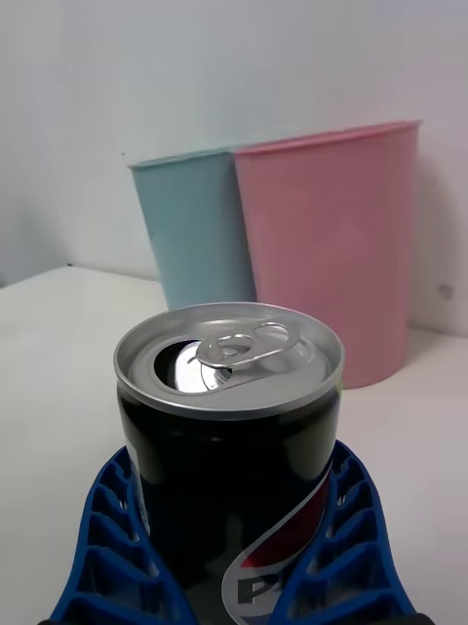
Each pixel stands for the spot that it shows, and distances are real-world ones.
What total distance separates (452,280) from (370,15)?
26.9cm

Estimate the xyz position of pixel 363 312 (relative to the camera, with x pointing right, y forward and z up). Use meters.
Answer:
(0.115, 0.330, 0.003)

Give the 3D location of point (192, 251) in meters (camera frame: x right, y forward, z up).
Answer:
(-0.041, 0.423, 0.070)

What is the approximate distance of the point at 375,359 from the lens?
1.161 ft

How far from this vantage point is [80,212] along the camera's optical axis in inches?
33.47

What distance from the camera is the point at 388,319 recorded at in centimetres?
34.1

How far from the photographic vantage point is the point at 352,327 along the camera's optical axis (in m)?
0.336

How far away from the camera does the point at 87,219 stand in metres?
0.843

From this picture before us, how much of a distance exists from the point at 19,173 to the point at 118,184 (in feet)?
1.443

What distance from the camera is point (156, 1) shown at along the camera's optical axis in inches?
19.68

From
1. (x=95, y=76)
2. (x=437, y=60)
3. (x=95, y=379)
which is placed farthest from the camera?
(x=95, y=76)

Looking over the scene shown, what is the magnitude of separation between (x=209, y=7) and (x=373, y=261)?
0.384 metres

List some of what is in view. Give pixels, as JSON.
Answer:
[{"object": "aluminum can", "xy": [231, 459]}]

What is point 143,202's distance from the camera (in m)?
0.427

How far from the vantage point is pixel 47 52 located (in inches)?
27.34

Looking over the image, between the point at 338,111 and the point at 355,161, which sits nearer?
the point at 355,161

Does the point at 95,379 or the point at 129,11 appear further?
the point at 129,11

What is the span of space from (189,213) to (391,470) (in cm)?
30.0
